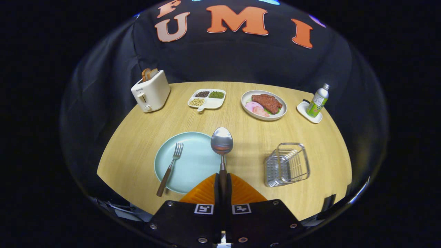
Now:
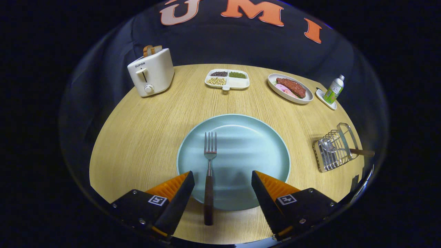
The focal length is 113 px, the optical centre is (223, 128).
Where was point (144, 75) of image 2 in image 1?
[143, 97]
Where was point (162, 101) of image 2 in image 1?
[157, 117]
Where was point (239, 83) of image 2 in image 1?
[215, 103]
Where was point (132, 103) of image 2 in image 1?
[137, 116]
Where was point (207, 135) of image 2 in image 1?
[177, 144]
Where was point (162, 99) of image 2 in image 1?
[157, 115]
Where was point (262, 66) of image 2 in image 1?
[249, 81]
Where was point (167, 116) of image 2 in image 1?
[158, 129]
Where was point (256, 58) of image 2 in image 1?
[244, 73]
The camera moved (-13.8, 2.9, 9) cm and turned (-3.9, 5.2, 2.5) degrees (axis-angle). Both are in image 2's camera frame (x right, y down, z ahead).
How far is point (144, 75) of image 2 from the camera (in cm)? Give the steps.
Match in image 1: (143, 97)
Lens distortion: too large to triangulate
Estimated depth ≈ 24.3 cm
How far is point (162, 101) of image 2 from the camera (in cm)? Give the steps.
Match in image 1: (157, 117)
Lens distortion: too large to triangulate
Estimated depth ≈ 31.0 cm
